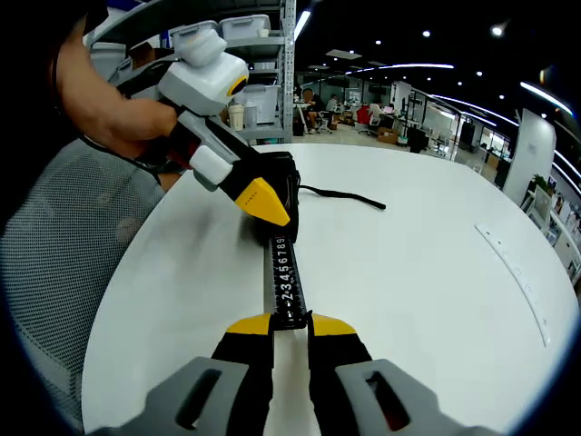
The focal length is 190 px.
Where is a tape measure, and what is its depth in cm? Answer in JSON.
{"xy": [289, 311], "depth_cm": 12.1}
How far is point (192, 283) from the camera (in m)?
0.161
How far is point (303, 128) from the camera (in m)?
3.796
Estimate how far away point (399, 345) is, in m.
0.114
